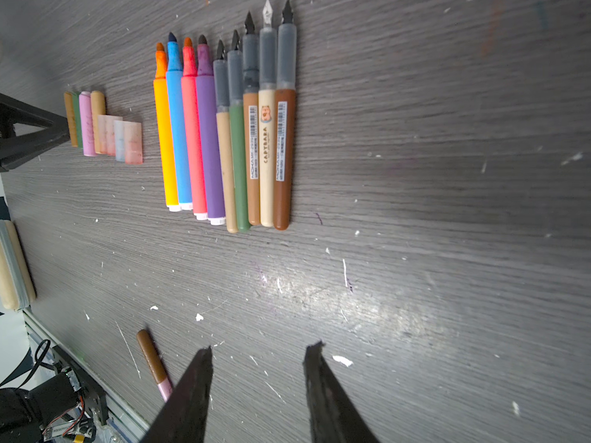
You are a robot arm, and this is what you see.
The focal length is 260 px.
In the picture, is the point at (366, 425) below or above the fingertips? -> Below.
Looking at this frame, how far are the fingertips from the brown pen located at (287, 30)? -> About 0.154 metres.
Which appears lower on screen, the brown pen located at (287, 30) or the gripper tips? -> The gripper tips.
